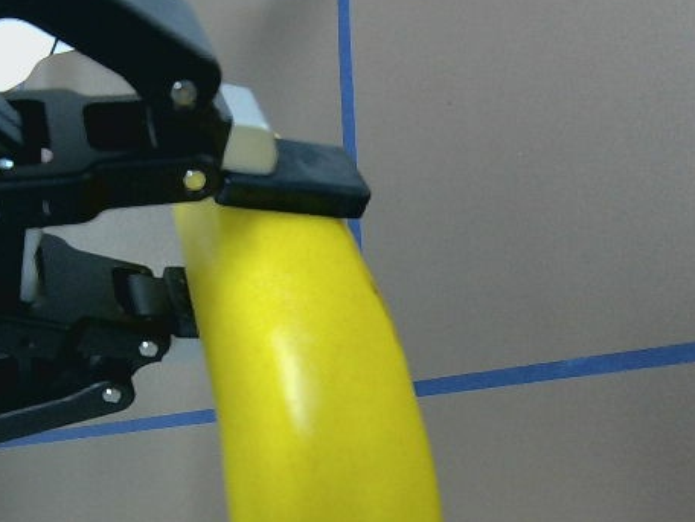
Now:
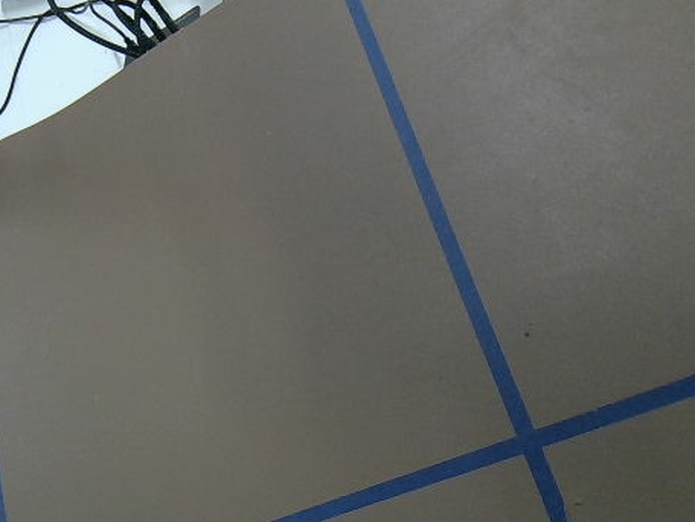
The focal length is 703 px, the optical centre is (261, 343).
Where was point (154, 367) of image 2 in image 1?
[621, 119]
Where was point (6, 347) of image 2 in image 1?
[389, 90]
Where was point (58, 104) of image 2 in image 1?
out of view
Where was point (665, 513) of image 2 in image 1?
out of view
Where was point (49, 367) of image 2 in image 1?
[450, 115]
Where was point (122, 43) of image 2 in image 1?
out of view
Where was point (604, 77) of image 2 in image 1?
out of view
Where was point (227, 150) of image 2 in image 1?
out of view
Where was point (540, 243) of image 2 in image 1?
out of view
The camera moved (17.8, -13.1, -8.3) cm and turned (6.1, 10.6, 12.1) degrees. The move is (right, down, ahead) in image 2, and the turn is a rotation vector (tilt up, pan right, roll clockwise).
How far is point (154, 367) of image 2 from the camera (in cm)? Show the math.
Same point in image 1: (621, 119)
Lens distortion: small
Without the rotation = (621, 119) rotated by (-6.1, -10.6, -12.1) degrees = (421, 160)
Shift in x = 421 - 154 = 267 px
Pixels from centre = 421 - 261 = 160 px
Depth = (focal length · move right - pixels from centre · move ahead) / shift = (703 · 17.8 - 160 · (-8.3)) / 267 = (12513.4 - (-1328)) / 267 = 13841.4 / 267 = 51.8 cm
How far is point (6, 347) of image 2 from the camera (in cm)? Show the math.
Same point in image 1: (389, 90)
Lens distortion: small
Without the rotation = (389, 90) rotated by (-6.1, -10.6, -12.1) degrees = (211, 167)
Shift in x = 211 - 6 = 205 px
Pixels from centre = 211 - 261 = -50 px
Depth = (focal length · move right - pixels from centre · move ahead) / shift = (703 · 17.8 - (-50) · (-8.3)) / 205 = (12513.4 - 415) / 205 = 12098.4 / 205 = 59.0 cm
